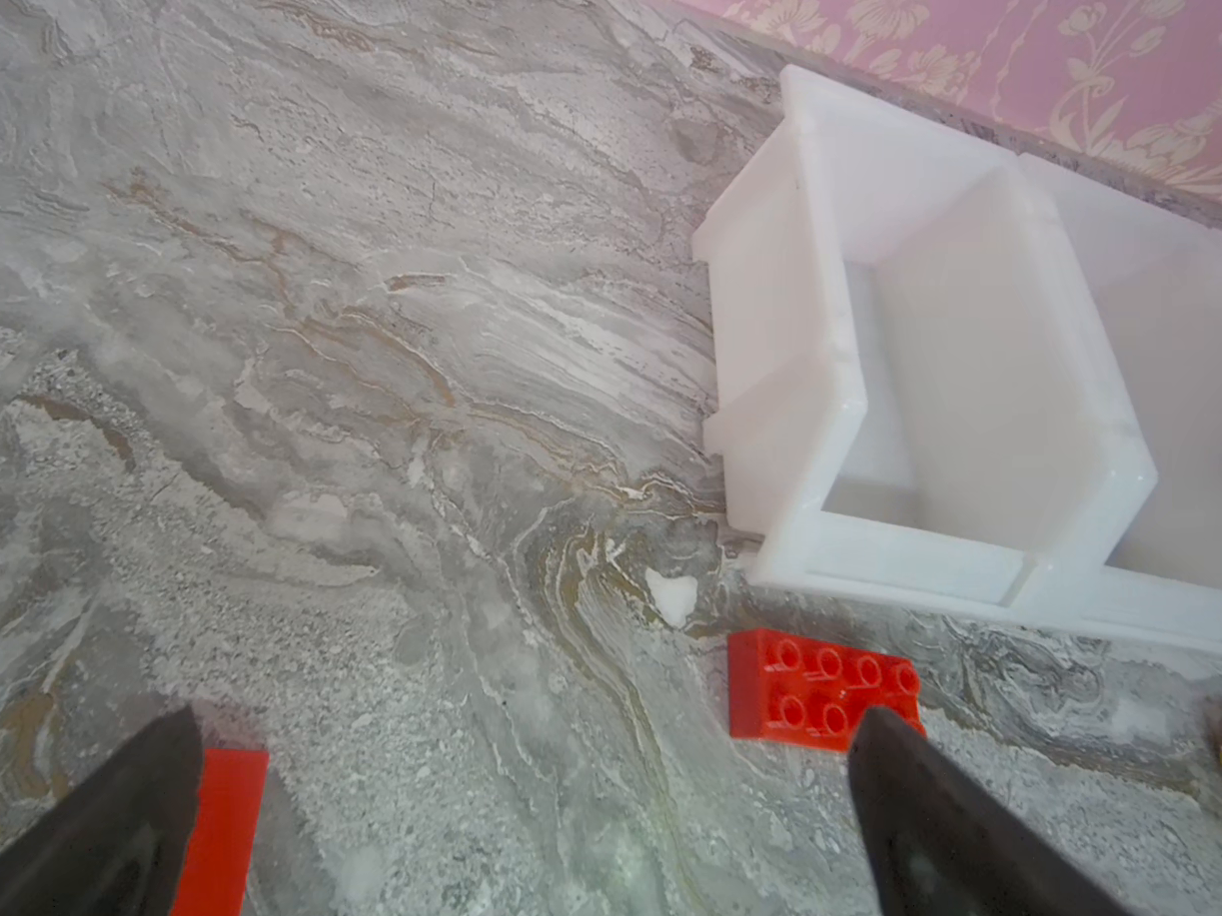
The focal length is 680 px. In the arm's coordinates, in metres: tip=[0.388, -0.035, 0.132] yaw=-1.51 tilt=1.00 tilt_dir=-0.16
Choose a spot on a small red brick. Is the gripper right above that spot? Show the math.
Small red brick: pixel (215, 855)
Going straight down, the gripper lands at: (382, 754)
Gap right in the image ≈ -0.040 m
Gap up in the image ≈ -0.020 m
Image right, in the arm's axes = (cos(yaw), sin(yaw)) = (cos(-1.51), sin(-1.51)) = (0.061, -0.998)
Image up, in the arm's axes = (-sin(yaw), cos(yaw)) = (0.998, 0.061)
Move = gap right × image right + gap up × image up = -0.040 × (0.061, -0.998) + (-0.020) × (0.998, 0.061) = (-0.022, 0.039) m
New position = tip + move = (0.388, -0.035) + (-0.022, 0.039) = (0.366, 0.004) m
Distance to move = √((-0.022)² + 0.039²) = 0.045 m
Lined up (within 0.02 m)? 0.045 ≥ 0.02, so no
